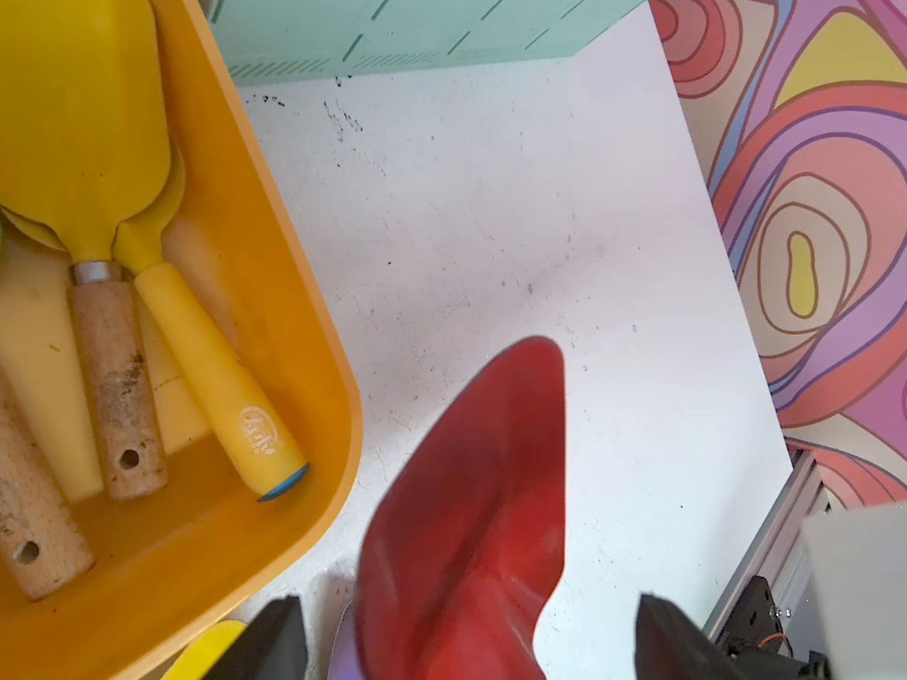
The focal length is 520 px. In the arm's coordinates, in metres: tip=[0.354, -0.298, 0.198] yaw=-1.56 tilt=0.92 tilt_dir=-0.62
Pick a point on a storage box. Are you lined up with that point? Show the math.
Storage box: pixel (284, 546)
Spot straight below the gripper: (253, 546)
Error right in the image ≈ 0.008 m
Error up in the image ≈ 0.000 m
Image right, in the arm's axes = (cos(yaw), sin(yaw)) = (cos(-1.56), sin(-1.56)) = (0.011, -1.000)
Image up, in the arm's axes = (-sin(yaw), cos(yaw)) = (1.000, 0.011)
Move = error right × image right + error up × image up = 0.008 × (0.011, -1.000) + 0.000 × (1.000, 0.011) = (0.000, -0.008) m
Target = tip + move = (0.354, -0.298) + (0.000, -0.008) = (0.354, -0.306) m
Distance to move = √(0.000² + (-0.008)²) = 0.008 m
Lined up (within 0.02 m)? 0.008 < 0.02, so yes
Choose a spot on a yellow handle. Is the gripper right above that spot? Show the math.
Yellow handle: pixel (205, 360)
Spot straight below the gripper: (253, 546)
Error right in the image ≈ -0.021 m
Error up in the image ≈ 0.066 m
Image right, in the arm's axes = (cos(yaw), sin(yaw)) = (cos(-1.56), sin(-1.56)) = (0.011, -1.000)
Image up, in the arm's axes = (-sin(yaw), cos(yaw)) = (1.000, 0.011)
Move = error right × image right + error up × image up = -0.021 × (0.011, -1.000) + 0.066 × (1.000, 0.011) = (0.066, 0.022) m
Target = tip + move = (0.354, -0.298) + (0.066, 0.022) = (0.420, -0.276) m
Distance to move = √(0.066² + 0.022²) = 0.070 m
Lined up (within 0.02 m)? 0.070 ≥ 0.02, so no
